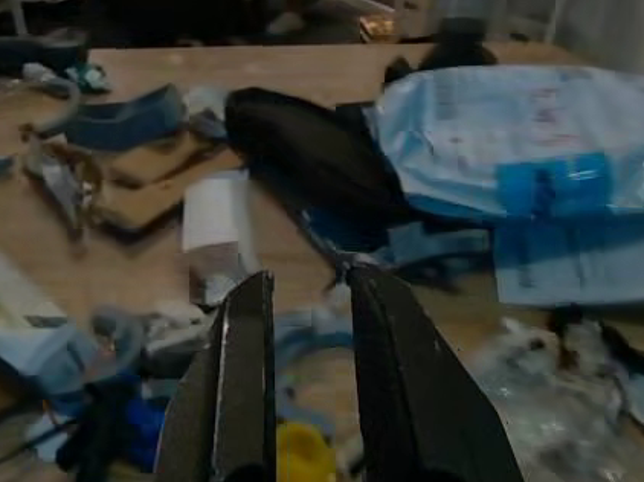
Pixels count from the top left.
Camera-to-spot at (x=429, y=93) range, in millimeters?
around 407 mm

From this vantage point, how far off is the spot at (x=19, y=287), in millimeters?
around 306 mm

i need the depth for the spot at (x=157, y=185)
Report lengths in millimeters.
around 415 mm

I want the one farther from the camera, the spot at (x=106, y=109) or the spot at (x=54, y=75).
the spot at (x=54, y=75)

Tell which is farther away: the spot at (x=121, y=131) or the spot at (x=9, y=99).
the spot at (x=9, y=99)

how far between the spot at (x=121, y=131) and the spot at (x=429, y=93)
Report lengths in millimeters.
around 229 mm

